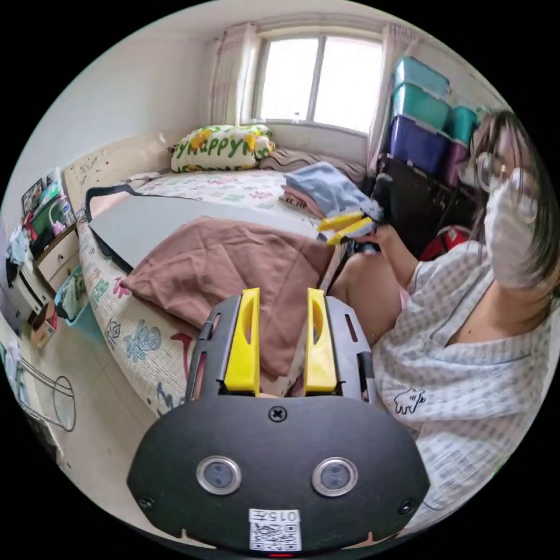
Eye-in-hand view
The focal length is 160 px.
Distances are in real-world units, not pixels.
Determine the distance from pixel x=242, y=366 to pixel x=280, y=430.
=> 0.033 m
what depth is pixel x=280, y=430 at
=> 0.040 m
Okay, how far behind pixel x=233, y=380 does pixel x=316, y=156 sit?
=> 1.218 m
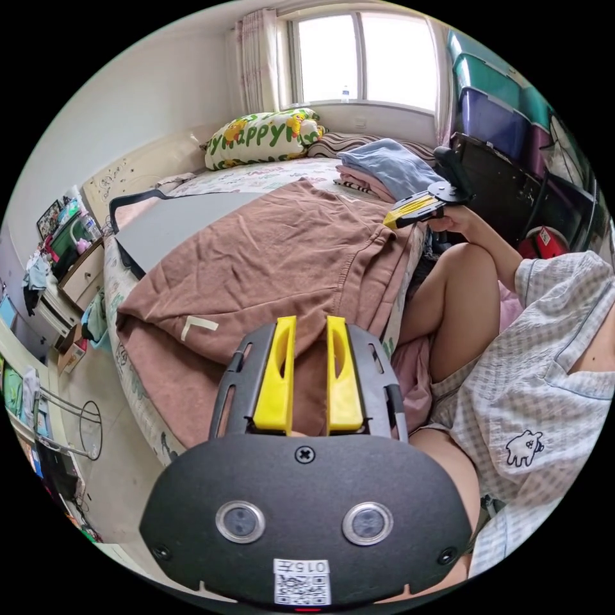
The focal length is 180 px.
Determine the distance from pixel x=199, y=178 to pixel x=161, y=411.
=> 1.876 m
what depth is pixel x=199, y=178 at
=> 1.163 m
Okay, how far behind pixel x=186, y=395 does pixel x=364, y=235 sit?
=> 0.129 m
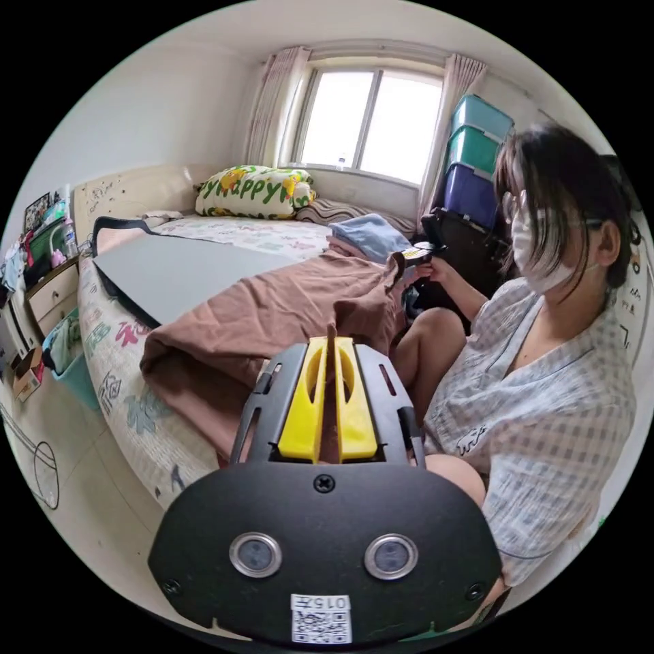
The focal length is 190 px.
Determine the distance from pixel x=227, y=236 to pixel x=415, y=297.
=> 1.075 m
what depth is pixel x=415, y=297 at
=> 1.010 m
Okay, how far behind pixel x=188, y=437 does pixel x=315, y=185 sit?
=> 1.467 m
